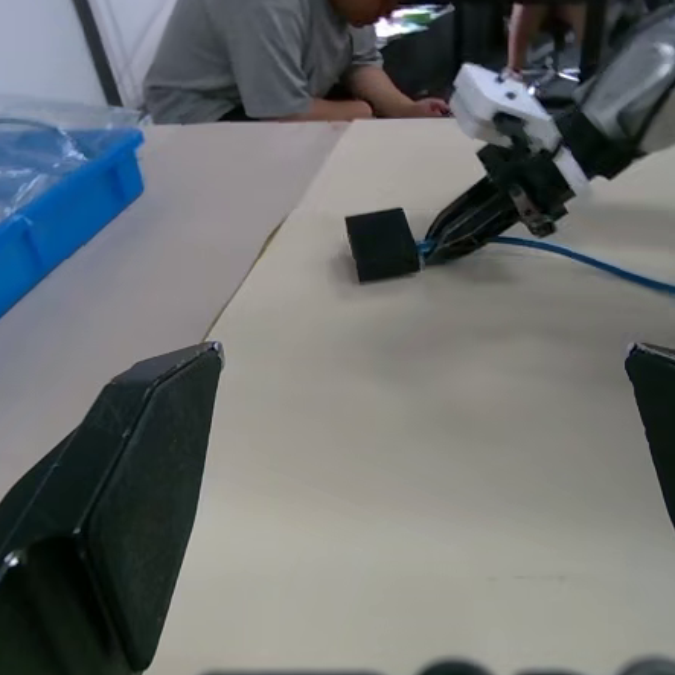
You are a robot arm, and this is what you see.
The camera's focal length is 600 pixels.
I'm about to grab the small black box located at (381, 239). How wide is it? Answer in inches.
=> 1.7 in.
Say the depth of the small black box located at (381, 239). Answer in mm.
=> 429 mm.
